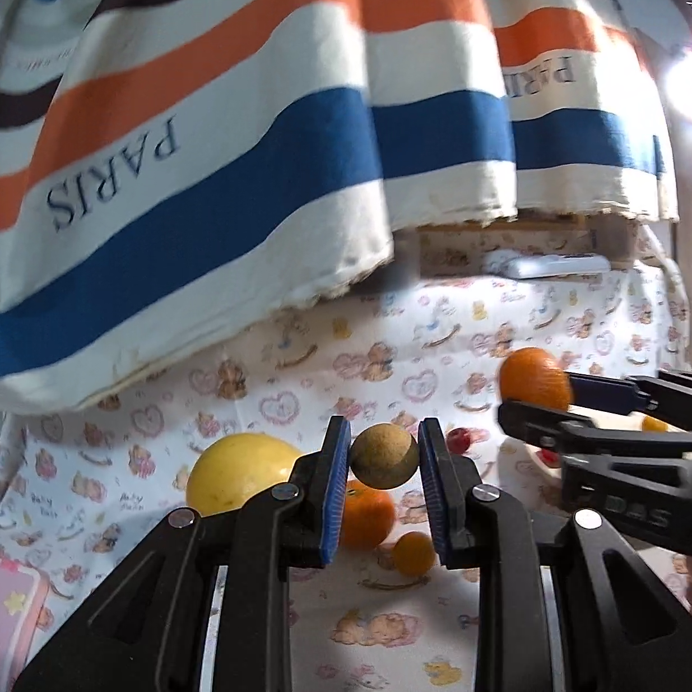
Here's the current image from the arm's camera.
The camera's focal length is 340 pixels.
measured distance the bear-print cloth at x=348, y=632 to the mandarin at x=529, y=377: 168 millimetres
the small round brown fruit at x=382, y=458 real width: 23 millimetres
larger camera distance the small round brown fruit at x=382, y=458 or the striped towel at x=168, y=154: the striped towel
